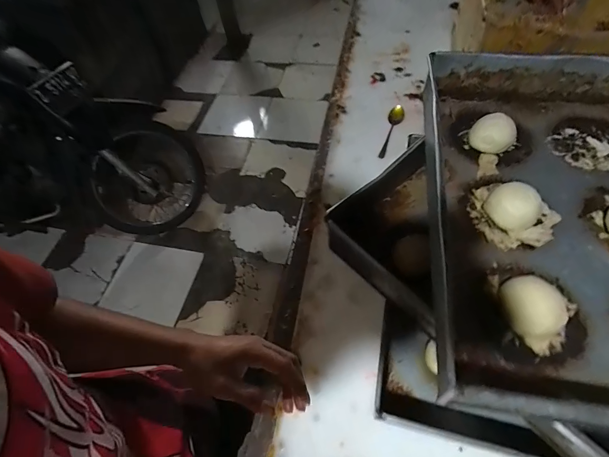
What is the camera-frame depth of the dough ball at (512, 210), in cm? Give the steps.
Opposite edges: (483, 206), (542, 206)
Real size across the line of sight ≈ 6.0 cm
Size in the image = 542 − 483 = 59 px
Focal length ≈ 330 px
Depth = focal length × real size / size in the image = 330 × 6.0 / 59 = 33.6 cm
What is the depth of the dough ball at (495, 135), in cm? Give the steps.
Opposite edges: (467, 133), (517, 133)
Real size across the line of sight ≈ 6.0 cm
Size in the image = 517 − 467 = 50 px
Depth = focal length × real size / size in the image = 330 × 6.0 / 50 = 39.6 cm
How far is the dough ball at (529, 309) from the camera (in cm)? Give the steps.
Opposite edges: (500, 302), (568, 302)
Real size across the line of sight ≈ 5.6 cm
Size in the image = 568 − 500 = 68 px
Depth = focal length × real size / size in the image = 330 × 5.6 / 68 = 27.2 cm
